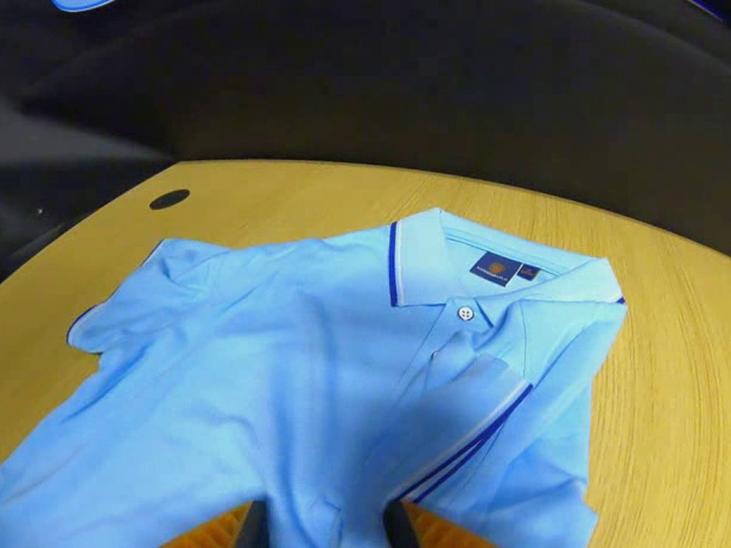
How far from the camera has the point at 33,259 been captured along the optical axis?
36.0cm

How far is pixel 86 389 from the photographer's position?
17.1 centimetres

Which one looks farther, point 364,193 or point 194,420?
point 364,193

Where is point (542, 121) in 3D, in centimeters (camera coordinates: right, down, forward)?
(16.1, -16.4, 29.5)

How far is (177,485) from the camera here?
13.2 centimetres

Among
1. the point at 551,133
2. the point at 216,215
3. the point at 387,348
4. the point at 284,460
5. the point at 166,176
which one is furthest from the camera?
the point at 166,176

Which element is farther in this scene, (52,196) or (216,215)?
(52,196)

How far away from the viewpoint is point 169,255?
0.911 ft

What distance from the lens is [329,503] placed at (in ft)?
0.43

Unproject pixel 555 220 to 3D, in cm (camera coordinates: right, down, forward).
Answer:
(17.0, -6.1, 31.0)

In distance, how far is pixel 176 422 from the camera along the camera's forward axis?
0.528 ft

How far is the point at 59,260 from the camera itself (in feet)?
1.11

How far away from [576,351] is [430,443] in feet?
0.35

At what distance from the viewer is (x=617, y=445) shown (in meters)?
0.14

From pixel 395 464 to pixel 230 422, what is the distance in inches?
3.29

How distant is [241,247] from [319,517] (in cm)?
23.6

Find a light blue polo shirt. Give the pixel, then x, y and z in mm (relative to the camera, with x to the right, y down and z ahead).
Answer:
[275,402], at (-44, 72, 175)

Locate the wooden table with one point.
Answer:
[726, 380]
